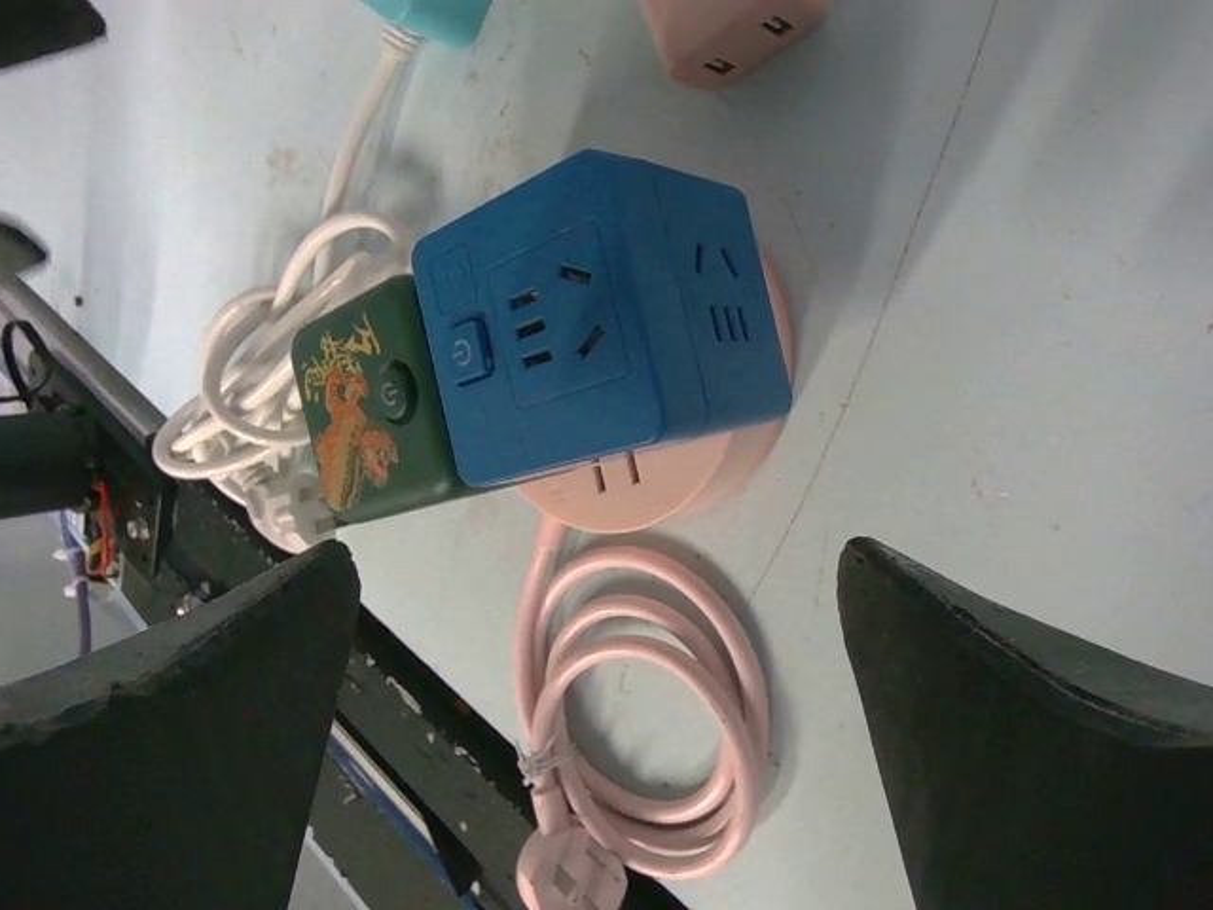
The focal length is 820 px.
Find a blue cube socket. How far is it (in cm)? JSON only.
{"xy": [594, 294], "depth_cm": 15.9}
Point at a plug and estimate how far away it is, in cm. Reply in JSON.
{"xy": [571, 873], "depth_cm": 27.7}
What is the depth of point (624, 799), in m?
0.28
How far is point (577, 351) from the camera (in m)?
0.16
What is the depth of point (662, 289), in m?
0.16
